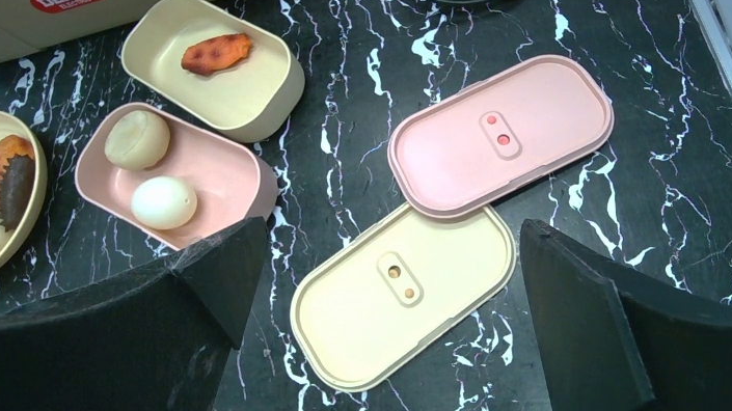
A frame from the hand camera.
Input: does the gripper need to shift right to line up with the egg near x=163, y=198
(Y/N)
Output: N.
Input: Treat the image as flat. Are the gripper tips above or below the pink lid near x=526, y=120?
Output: Below.
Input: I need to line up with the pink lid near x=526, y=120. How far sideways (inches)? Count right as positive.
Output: 4.2
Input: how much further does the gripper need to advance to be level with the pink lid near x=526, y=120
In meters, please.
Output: 0.196
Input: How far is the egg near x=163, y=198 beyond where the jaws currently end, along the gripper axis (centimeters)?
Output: 15.0
